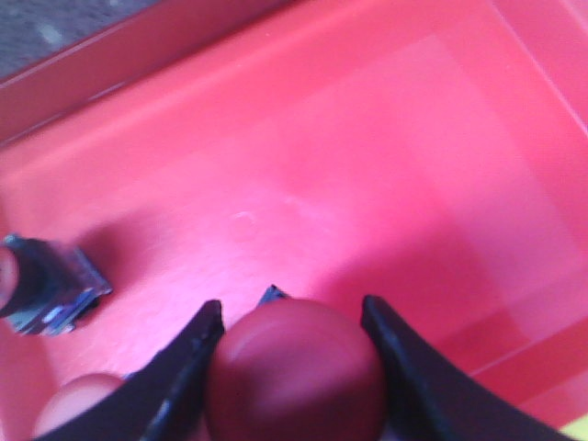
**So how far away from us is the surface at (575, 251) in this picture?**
Approximately 21.2 centimeters

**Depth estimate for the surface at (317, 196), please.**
Approximately 23.3 centimeters

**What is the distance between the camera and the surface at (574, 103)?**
Approximately 22.4 centimeters

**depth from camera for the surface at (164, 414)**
Approximately 6.7 centimeters

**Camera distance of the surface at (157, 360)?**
Approximately 8.4 centimeters

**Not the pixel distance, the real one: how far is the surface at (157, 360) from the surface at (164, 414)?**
Approximately 1.8 centimeters

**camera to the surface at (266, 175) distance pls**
Approximately 24.0 centimeters

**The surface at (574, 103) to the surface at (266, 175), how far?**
Approximately 15.7 centimeters

